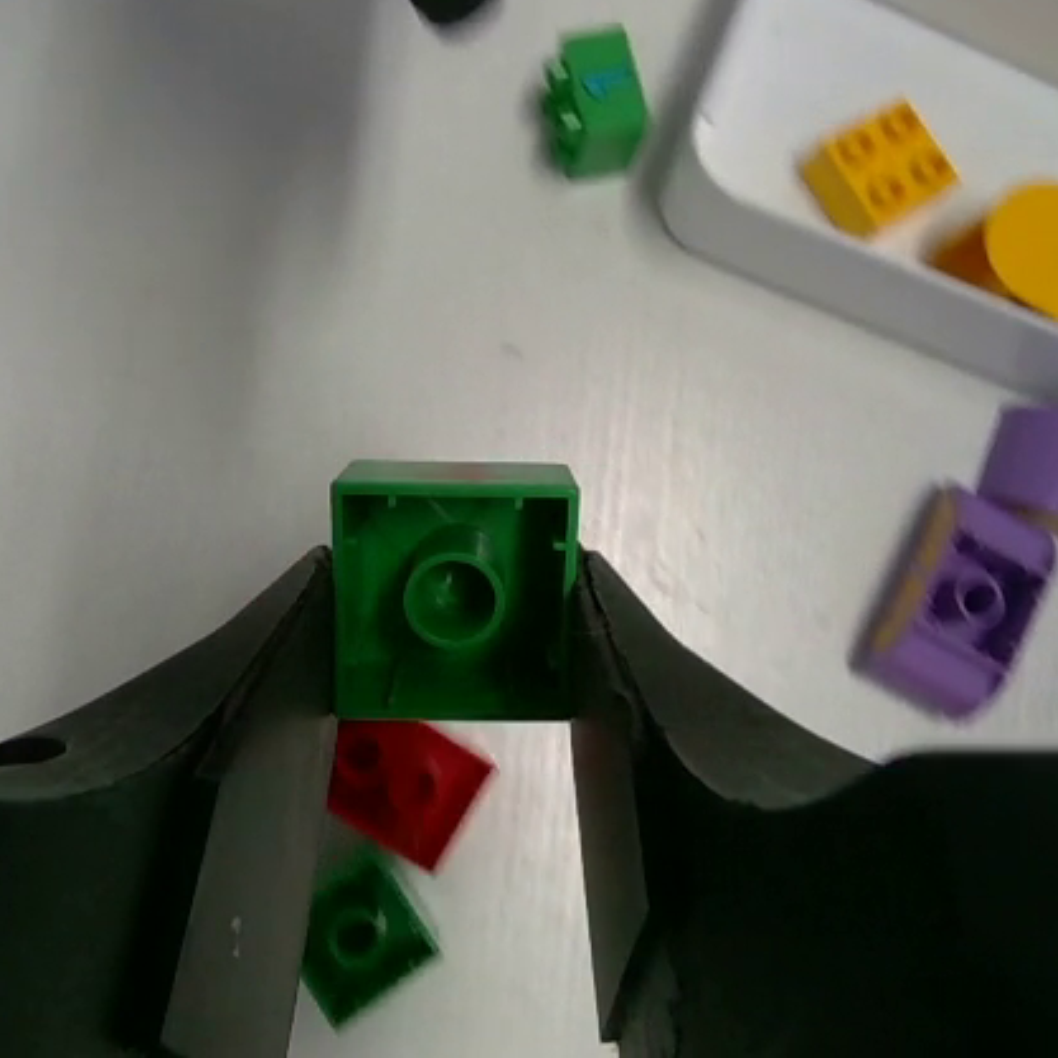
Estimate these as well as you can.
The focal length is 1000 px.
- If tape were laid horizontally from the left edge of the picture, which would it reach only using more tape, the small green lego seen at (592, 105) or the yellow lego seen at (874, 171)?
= the yellow lego
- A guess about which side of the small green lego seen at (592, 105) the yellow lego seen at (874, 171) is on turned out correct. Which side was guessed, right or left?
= right
